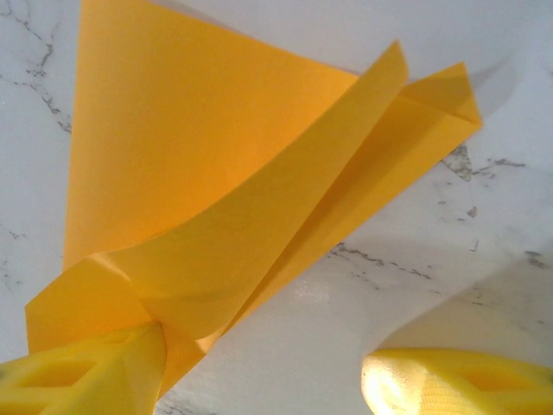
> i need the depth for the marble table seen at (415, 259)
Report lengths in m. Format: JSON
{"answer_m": 0.073}
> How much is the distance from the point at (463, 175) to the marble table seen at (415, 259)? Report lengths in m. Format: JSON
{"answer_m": 0.020}
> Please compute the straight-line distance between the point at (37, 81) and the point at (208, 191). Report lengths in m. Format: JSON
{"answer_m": 0.052}
